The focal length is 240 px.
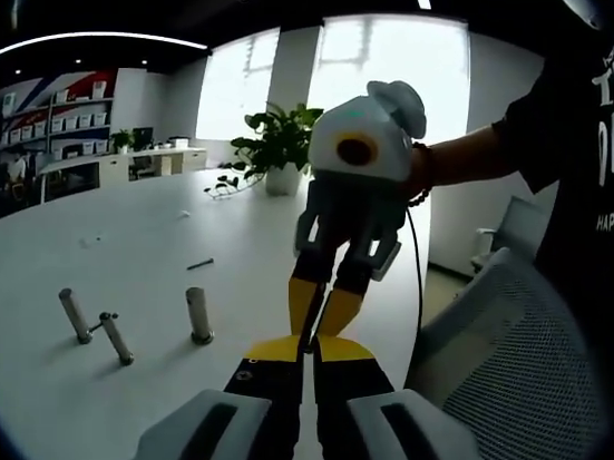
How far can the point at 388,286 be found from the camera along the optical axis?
1.267 ft

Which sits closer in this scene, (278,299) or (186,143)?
(278,299)

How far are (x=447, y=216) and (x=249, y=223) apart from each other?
2.038 m

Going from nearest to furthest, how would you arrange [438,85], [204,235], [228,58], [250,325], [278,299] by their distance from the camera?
[250,325] → [278,299] → [204,235] → [438,85] → [228,58]

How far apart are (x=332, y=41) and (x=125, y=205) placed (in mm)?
2899

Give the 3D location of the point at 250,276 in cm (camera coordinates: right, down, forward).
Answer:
(-9.0, 7.4, 36.2)

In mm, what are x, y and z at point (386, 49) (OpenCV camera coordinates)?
(883, -1992, 1928)

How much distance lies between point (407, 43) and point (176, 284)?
2.875 metres

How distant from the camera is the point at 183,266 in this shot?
1.147 feet

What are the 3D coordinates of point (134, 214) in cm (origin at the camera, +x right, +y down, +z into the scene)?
(-47.2, -4.4, 51.8)

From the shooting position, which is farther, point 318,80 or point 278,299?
point 318,80

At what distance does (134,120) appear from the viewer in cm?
370.0

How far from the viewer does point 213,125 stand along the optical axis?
358.3cm

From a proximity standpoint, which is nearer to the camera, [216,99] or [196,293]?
[196,293]

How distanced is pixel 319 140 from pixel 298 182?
771mm

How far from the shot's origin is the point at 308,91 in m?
2.463

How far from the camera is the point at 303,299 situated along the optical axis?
15.1 cm

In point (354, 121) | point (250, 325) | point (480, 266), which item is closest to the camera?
point (354, 121)

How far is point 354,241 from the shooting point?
0.170 metres

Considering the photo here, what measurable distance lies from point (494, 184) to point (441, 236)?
750 mm

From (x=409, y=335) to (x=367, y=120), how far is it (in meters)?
0.272

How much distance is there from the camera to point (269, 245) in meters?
0.476

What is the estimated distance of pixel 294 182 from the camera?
0.893m
